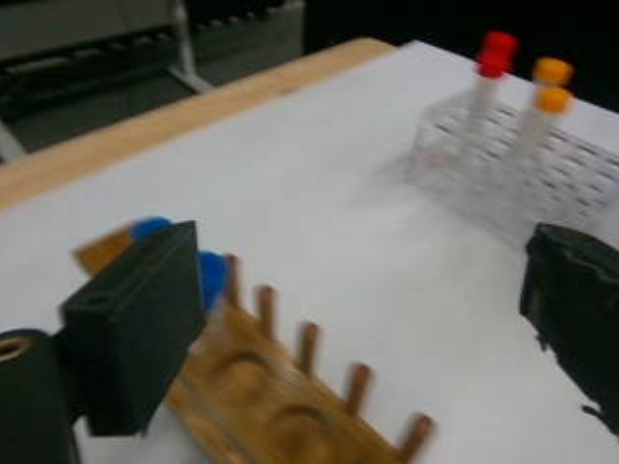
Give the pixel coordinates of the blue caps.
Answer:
(207, 277)

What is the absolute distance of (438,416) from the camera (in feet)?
0.771

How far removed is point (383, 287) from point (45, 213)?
0.275 m

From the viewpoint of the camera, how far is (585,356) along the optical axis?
0.243 ft

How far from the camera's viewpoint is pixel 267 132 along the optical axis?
0.446m

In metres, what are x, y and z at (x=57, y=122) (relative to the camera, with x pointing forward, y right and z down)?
(1.574, -0.931, -0.404)

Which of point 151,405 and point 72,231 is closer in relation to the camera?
point 151,405

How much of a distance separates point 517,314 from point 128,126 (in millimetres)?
433

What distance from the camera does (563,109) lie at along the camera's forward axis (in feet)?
0.886

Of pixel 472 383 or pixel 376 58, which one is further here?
pixel 376 58

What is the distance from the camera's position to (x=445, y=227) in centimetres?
35.0

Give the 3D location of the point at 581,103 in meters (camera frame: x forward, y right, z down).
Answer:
(0.526, 0.350, -0.166)

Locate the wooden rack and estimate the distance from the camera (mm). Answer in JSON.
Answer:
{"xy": [291, 406], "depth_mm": 196}

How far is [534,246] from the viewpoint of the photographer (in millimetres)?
89

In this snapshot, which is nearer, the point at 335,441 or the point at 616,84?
the point at 335,441

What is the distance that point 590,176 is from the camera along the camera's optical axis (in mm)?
296

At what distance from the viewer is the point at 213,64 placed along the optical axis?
1.981 m

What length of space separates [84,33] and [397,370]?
174.3 centimetres

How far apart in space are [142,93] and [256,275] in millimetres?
1698
